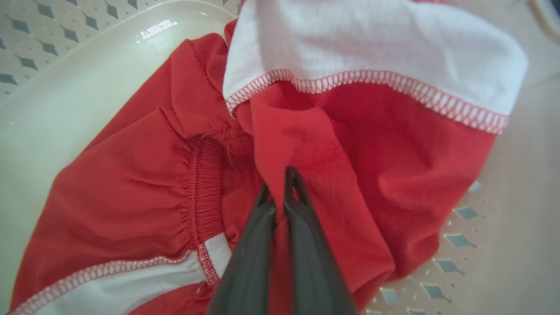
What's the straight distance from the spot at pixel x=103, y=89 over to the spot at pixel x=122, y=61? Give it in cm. 2.3 centimetres
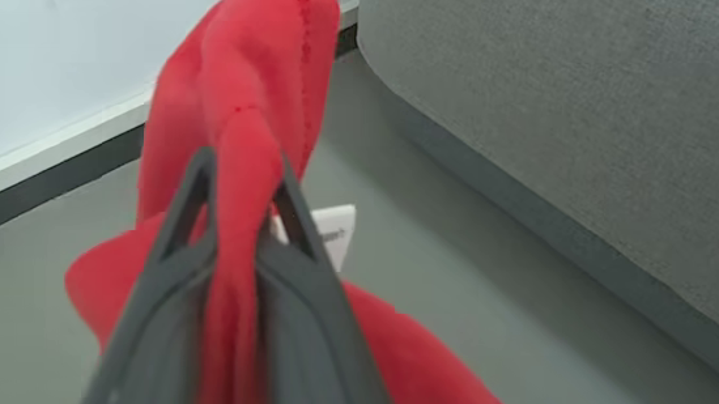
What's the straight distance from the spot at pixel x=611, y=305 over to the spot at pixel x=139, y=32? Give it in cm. 45.9 centimetres
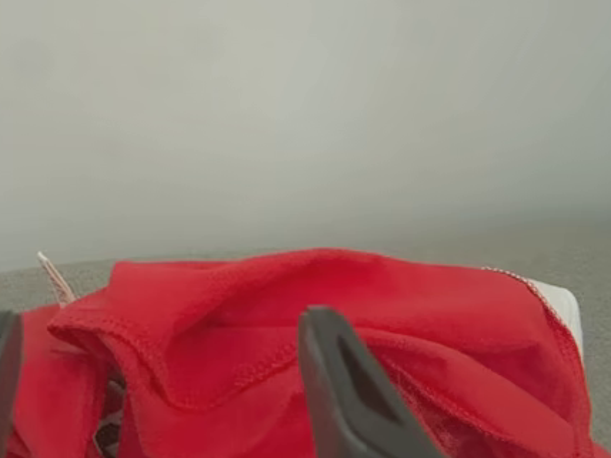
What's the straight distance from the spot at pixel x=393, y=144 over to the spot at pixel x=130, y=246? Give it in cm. 22.2 centimetres
